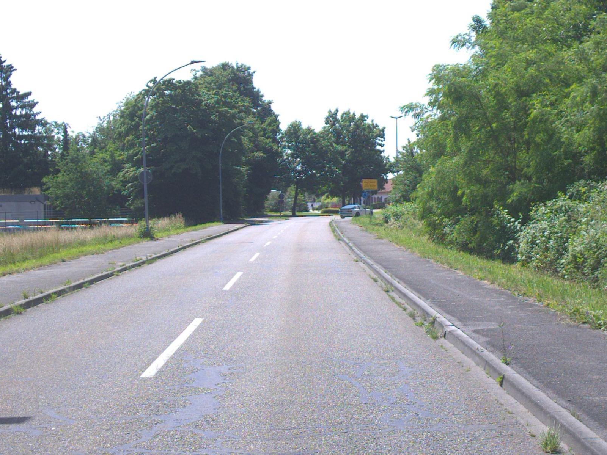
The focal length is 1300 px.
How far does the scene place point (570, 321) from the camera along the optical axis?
15.1 meters

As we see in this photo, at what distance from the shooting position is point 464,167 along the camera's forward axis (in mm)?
35855

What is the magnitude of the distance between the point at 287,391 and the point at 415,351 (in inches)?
125

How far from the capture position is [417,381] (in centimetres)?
1118

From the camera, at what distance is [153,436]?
27.7 ft

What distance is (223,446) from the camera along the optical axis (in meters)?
8.15

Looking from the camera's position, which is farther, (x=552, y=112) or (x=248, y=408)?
(x=552, y=112)

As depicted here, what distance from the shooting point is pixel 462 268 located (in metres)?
27.6

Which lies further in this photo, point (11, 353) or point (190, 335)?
point (190, 335)

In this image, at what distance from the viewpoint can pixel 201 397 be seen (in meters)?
10.3

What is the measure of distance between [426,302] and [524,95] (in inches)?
724

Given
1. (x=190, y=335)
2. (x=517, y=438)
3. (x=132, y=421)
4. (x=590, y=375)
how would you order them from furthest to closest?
(x=190, y=335), (x=590, y=375), (x=132, y=421), (x=517, y=438)

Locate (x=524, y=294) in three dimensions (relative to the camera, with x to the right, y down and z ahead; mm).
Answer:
(3274, 985, 19246)

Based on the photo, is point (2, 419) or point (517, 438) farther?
point (2, 419)

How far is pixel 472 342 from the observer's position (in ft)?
44.3

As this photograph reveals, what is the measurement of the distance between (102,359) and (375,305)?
288 inches

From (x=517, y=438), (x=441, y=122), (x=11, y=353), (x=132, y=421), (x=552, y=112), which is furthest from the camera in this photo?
(x=441, y=122)

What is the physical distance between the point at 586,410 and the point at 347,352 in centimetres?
458

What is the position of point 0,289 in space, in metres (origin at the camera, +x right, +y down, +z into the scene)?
(-5.43, 1.10, 23.34)

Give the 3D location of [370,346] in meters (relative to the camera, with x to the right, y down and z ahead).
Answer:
(0.73, 1.28, 14.08)

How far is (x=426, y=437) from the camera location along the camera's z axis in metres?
8.51

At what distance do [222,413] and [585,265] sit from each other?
59.1 feet

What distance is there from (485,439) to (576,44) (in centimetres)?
3115
